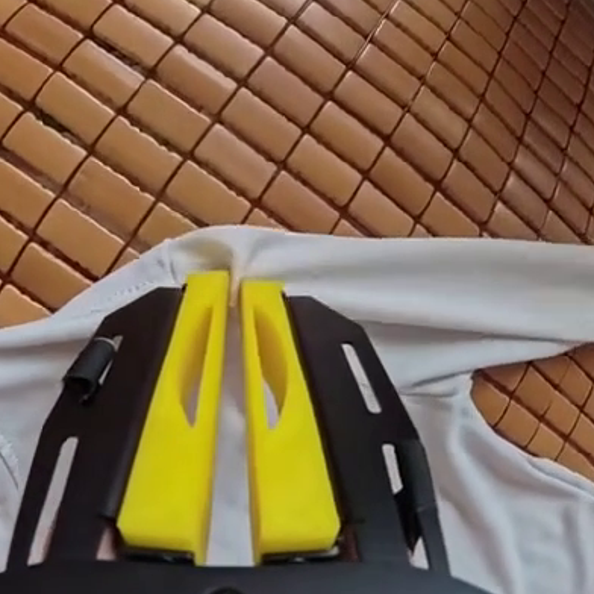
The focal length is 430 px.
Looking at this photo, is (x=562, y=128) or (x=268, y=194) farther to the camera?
(x=562, y=128)

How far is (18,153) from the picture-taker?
208 millimetres

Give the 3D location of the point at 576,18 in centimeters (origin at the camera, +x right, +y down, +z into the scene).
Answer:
(32.0, -29.6, 35.6)

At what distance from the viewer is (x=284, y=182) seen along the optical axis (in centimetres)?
26.0

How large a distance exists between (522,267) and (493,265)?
0.031 meters

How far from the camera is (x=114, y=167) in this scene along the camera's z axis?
0.746ft

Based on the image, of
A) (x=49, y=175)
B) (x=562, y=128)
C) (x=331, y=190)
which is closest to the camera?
(x=49, y=175)

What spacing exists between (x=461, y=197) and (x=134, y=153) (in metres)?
0.229

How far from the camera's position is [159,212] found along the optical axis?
0.777 ft

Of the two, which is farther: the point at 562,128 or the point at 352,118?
the point at 562,128

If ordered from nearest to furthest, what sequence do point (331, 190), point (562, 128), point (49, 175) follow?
1. point (49, 175)
2. point (331, 190)
3. point (562, 128)

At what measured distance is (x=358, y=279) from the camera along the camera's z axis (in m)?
0.253

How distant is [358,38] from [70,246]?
24.2 cm

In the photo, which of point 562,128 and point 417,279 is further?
point 562,128

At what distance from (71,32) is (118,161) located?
95 mm

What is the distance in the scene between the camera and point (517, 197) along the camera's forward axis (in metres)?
0.318

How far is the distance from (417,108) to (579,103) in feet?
0.689

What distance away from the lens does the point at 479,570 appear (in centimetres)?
31.8

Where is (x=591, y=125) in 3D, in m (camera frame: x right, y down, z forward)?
(0.300, -0.164, 0.352)

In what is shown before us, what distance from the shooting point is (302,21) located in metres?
0.259

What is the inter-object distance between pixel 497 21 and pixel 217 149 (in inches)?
11.44

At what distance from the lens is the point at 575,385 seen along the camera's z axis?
34.8cm

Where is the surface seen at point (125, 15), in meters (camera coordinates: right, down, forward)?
(-0.106, -0.179, 0.221)
